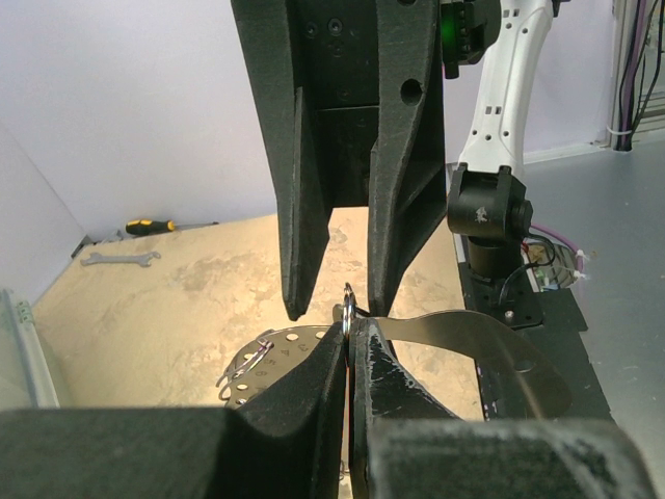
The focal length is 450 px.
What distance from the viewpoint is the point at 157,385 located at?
57.0 cm

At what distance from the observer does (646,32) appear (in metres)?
0.581

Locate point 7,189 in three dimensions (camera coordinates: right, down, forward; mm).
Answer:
(-556, -103, 828)

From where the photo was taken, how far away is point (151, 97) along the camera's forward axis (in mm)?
773

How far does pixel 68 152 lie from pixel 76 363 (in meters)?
0.417

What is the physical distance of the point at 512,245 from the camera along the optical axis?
0.481 metres

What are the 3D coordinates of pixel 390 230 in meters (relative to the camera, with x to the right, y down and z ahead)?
(0.020, -0.006, 0.149)

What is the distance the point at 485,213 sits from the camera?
446 millimetres

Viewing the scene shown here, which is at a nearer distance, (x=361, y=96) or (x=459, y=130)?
(x=361, y=96)

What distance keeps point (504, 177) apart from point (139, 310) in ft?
1.837

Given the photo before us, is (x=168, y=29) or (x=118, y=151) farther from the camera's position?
(x=118, y=151)

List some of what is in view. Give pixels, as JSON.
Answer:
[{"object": "small split ring", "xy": [347, 307]}]

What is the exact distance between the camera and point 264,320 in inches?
23.99

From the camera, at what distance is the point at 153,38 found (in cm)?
71.2

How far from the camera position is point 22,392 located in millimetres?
431

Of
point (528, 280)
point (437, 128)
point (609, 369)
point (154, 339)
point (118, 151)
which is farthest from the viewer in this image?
point (118, 151)

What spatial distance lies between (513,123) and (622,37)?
0.323m

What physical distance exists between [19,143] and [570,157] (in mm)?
971
